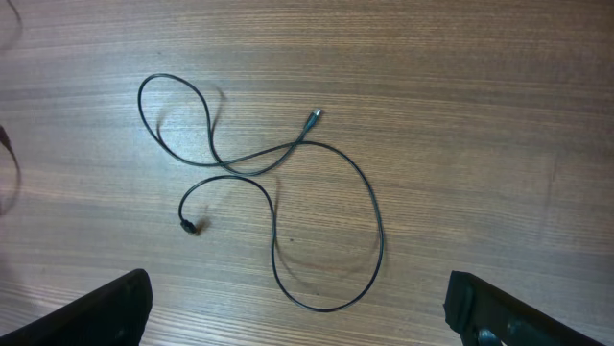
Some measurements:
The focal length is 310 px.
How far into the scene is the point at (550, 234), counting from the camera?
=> 12.8in
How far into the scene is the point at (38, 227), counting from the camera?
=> 16.6in
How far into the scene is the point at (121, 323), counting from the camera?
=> 3.1in
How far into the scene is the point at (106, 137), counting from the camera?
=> 15.9in
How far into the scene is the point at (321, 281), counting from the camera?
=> 14.3in
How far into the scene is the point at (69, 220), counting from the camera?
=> 16.3in
